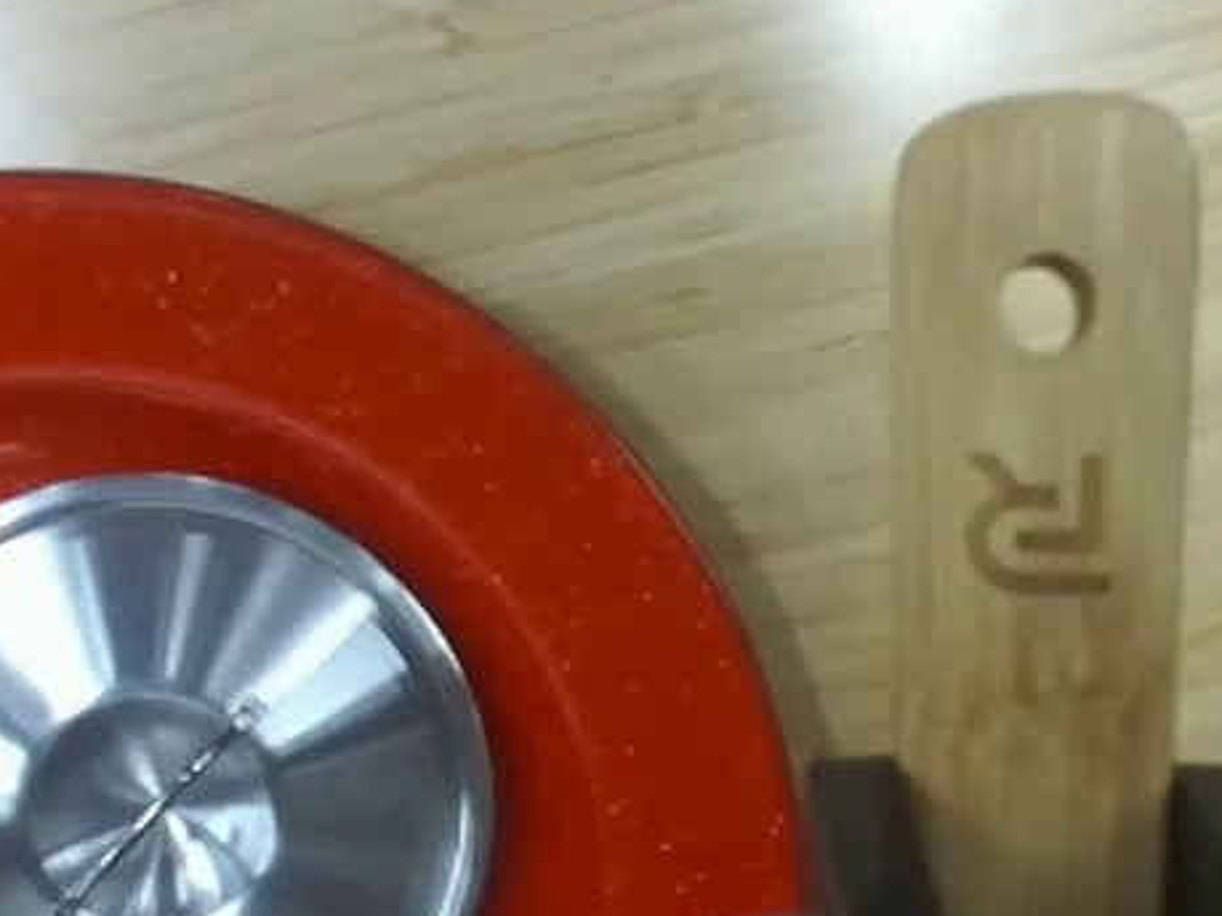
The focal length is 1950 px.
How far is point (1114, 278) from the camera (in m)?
0.15
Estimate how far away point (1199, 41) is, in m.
0.35
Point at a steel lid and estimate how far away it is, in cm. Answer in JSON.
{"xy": [147, 752], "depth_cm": 35.1}
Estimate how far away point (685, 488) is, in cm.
35.6
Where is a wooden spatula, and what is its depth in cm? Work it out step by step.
Location: (1047, 179)
Endpoints: (893, 664), (1175, 674)
Apparent size = sqrt((1175 - 893)^2 + (674 - 664)^2) = 282 px
Physical size ≈ 2.3 cm
Distance = focal length * physical size / apparent size = 1950 * 2.3 / 282 = 15.9 cm
